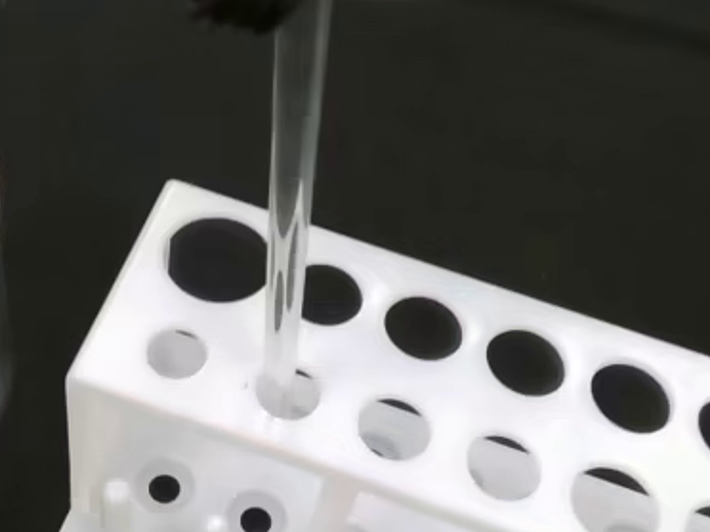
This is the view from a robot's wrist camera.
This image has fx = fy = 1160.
Of the spot at pixel <451, 0> and the spot at pixel <254, 328>, the more remote from the camera is the spot at pixel <451, 0>.
The distance from the camera to the white test tube rack @ <474, 494> is 290 mm.
Between the spot at pixel <46, 88> and the spot at pixel <563, 416>, the one that lies farther from the camera is the spot at pixel <46, 88>.
Between the spot at pixel <514, 122> and the spot at pixel <317, 393>, the one more in the foreground is the spot at pixel <317, 393>.
In camera coordinates, the spot at pixel <224, 105> has a depth of 470 mm.
The straight-line distance between the spot at pixel <451, 0> and the white test tube rack @ <474, 494> is 297 mm.
